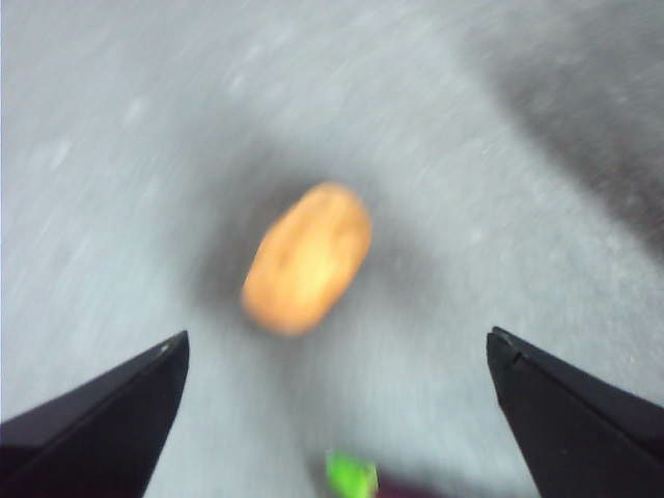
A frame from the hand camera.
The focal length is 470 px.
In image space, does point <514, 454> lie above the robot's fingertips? No.
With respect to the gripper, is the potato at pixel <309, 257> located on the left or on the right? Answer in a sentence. With the gripper as reference, the potato at pixel <309, 257> sits to the left.
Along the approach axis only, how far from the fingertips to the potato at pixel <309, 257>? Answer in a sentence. For the fingertips to be even with the potato at pixel <309, 257>, the arm must advance 14.2 cm.
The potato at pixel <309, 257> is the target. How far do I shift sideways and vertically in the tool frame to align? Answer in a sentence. The sideways and vertical offset from the gripper's axis to the potato at pixel <309, 257> is 1.8 cm to the left and 2.9 cm down.
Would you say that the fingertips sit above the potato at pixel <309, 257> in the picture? No.
